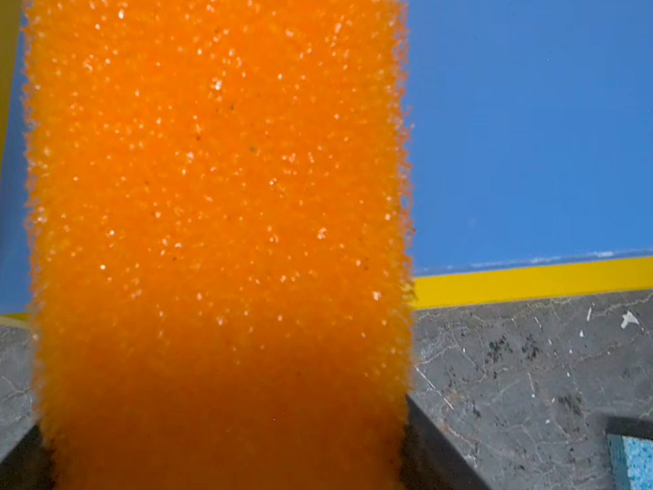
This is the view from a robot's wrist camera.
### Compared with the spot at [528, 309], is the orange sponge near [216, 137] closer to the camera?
Yep

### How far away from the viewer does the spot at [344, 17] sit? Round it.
7 centimetres

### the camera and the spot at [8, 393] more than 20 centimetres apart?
Yep

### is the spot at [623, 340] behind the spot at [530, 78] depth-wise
Yep

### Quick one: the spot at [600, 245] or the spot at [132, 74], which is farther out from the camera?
The spot at [600, 245]

